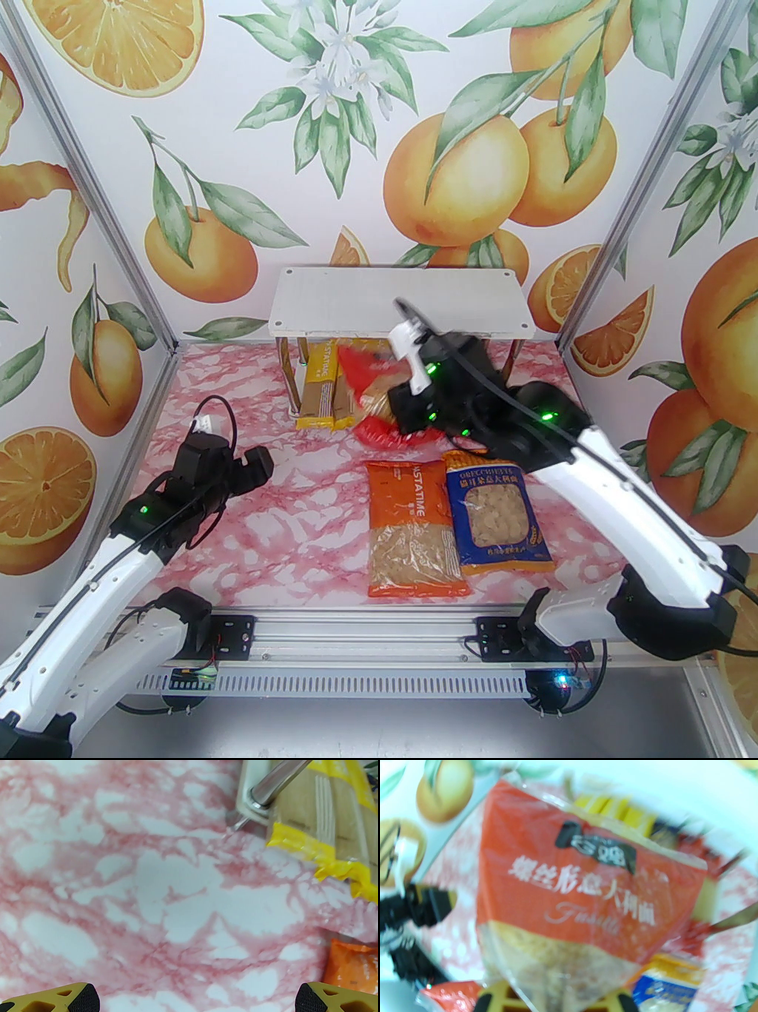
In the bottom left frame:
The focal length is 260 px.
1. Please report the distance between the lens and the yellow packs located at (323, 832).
243 millimetres
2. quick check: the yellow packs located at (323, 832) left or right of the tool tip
right
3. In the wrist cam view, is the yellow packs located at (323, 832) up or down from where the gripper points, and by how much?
up by 13 millimetres
